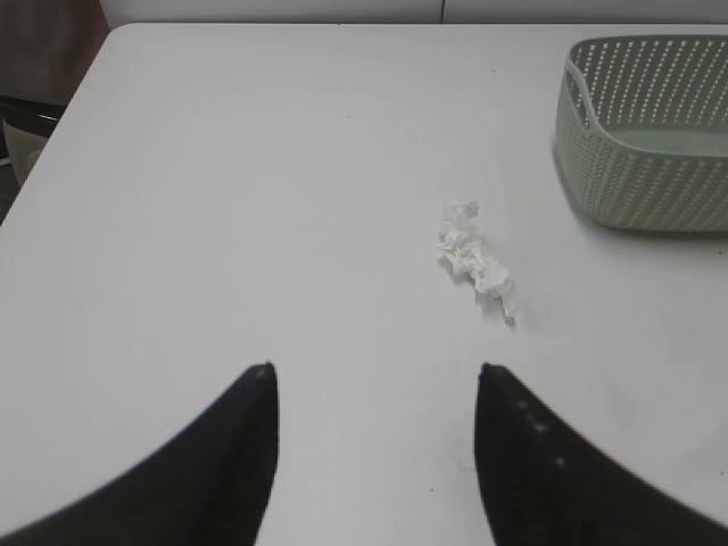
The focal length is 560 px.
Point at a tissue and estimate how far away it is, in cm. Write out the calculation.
Location: (463, 245)
Endpoints: (455, 274), (493, 257)
Apparent span = sqrt((493 - 455)^2 + (274 - 257)^2) = 42 px
Real span ≈ 2.9 cm
Distance = focal length * real span / apparent span = 560 * 2.9 / 42 = 38.7 cm
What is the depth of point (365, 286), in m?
0.397
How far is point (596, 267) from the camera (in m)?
0.400
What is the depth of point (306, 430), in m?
0.332
